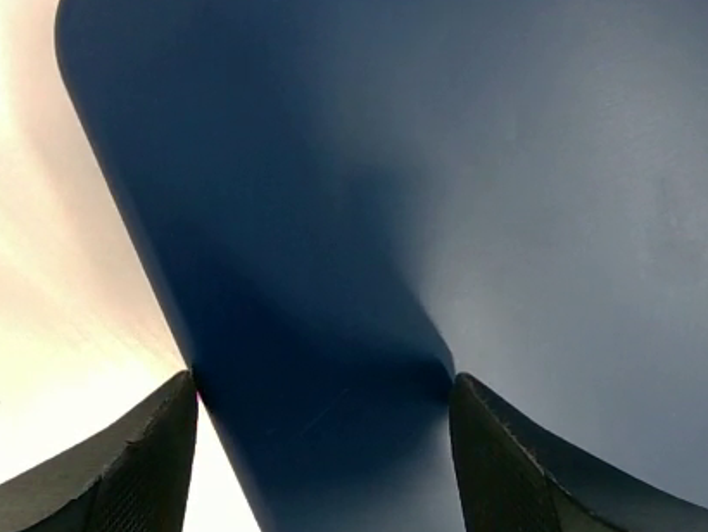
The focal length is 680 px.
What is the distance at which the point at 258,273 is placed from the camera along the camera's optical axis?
14.4cm

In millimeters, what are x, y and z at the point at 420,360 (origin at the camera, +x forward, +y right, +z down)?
(150, 15, 21)

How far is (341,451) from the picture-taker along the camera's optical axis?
0.15 metres

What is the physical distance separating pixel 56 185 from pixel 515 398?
138mm

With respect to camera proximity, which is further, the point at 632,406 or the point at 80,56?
the point at 632,406

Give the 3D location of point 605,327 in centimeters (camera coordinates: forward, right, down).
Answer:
(15.5, 5.7, 1.4)

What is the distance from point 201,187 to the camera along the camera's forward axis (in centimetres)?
14.0

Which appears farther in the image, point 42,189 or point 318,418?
point 42,189

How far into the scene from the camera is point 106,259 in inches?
7.81

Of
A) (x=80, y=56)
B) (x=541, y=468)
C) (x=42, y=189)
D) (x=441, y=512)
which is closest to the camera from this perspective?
(x=541, y=468)

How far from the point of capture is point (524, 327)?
0.15 m

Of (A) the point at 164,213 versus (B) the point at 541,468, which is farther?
(A) the point at 164,213

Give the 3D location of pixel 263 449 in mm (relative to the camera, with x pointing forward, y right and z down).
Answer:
(149, -20, 41)

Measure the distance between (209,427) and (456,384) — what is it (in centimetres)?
10.4

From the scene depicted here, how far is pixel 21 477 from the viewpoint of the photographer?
3.46 inches

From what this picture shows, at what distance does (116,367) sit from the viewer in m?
0.20

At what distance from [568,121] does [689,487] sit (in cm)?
9.3

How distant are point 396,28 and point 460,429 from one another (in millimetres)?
82

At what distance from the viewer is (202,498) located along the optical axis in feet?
0.72

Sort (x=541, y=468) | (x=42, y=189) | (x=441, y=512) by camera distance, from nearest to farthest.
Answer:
(x=541, y=468) → (x=441, y=512) → (x=42, y=189)

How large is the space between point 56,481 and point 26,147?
0.13 m

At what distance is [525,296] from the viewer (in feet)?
0.50

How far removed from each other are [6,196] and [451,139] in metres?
0.13
